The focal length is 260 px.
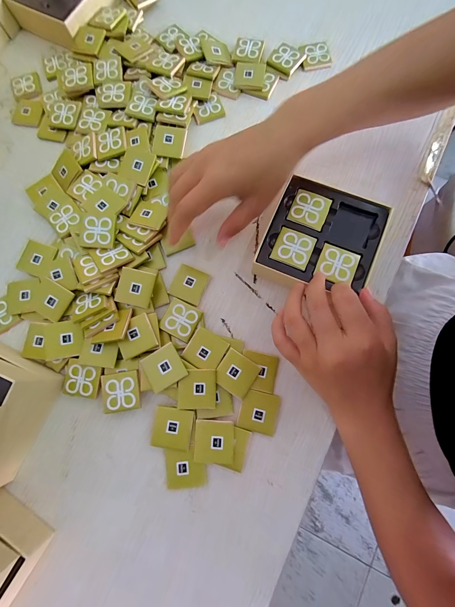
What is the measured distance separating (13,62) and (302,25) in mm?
595

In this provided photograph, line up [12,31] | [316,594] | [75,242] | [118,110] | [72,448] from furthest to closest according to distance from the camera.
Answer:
1. [316,594]
2. [12,31]
3. [118,110]
4. [75,242]
5. [72,448]

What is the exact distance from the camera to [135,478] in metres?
0.243

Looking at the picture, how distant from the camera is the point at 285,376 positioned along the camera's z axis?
25.4 cm

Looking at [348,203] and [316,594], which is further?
[316,594]

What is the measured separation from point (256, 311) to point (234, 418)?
107 millimetres

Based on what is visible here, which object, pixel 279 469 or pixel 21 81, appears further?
pixel 21 81

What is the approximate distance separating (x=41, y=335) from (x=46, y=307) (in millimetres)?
28

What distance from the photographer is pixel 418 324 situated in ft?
1.186

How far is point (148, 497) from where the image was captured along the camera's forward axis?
9.47 inches

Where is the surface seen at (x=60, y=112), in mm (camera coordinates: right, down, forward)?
(-206, -235, 321)

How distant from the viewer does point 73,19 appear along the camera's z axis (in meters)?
0.334

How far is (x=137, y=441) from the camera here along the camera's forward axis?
249mm

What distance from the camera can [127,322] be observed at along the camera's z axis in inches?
10.05

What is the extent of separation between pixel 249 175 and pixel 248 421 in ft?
0.717

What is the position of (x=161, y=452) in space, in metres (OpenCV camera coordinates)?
(-0.062, 0.140, 0.245)

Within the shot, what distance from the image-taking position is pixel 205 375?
252 millimetres

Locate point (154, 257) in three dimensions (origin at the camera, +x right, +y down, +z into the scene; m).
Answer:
(-0.081, -0.050, 0.289)

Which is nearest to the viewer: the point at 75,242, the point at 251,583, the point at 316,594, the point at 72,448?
the point at 251,583

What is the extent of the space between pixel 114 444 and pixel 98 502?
0.160 ft

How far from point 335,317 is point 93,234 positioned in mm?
248

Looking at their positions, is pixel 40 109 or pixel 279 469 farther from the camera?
pixel 40 109

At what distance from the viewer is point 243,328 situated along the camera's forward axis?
0.273 meters
